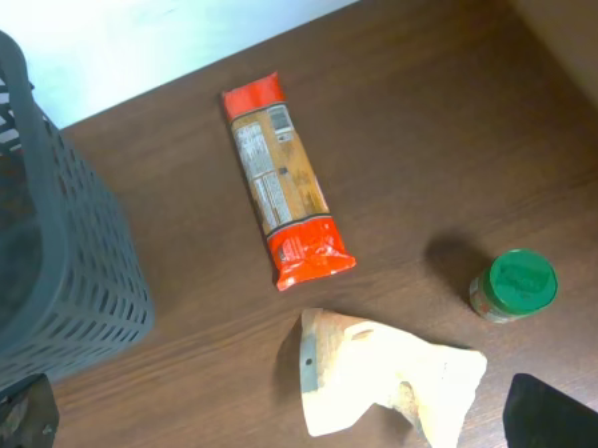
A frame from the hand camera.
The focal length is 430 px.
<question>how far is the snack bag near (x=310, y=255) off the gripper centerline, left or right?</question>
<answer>2.9 cm to the right</answer>
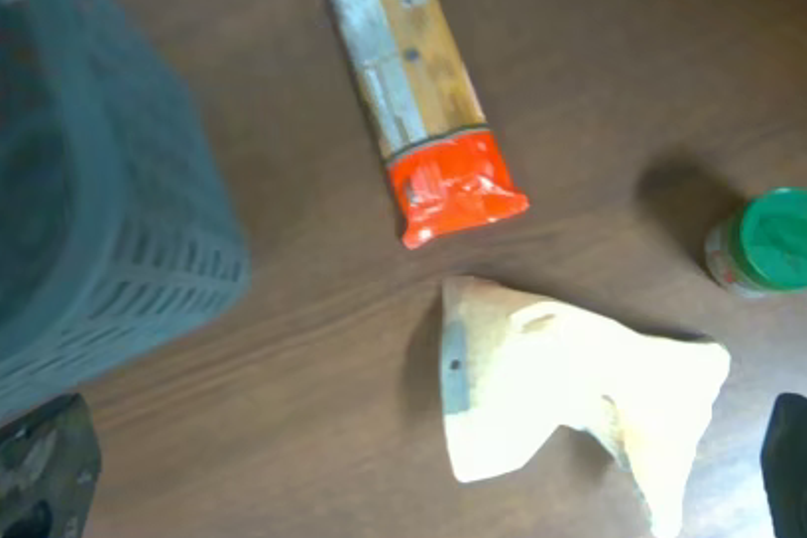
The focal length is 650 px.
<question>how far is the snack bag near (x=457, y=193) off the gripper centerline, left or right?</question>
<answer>1.3 cm to the right</answer>
